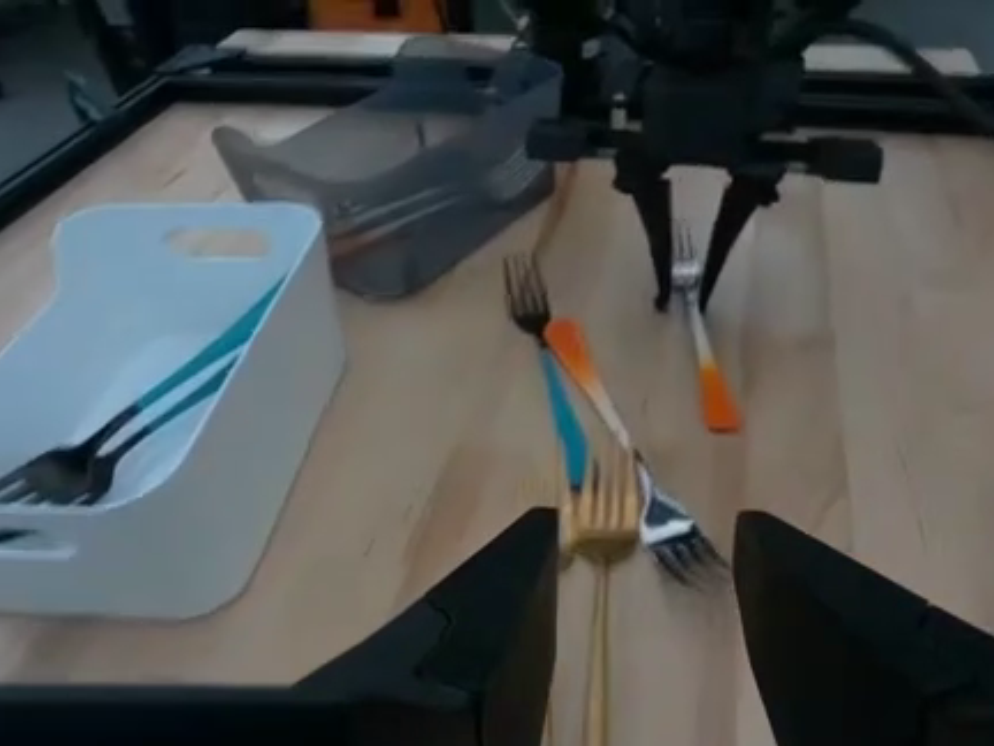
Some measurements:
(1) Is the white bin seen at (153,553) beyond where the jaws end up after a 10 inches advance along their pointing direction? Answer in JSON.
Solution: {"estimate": false}
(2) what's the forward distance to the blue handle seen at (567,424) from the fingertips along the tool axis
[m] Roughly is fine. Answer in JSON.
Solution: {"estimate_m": 0.25}
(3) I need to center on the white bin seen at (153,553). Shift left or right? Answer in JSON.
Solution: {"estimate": "left"}
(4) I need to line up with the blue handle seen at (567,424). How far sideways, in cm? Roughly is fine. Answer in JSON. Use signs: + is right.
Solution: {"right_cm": -2}
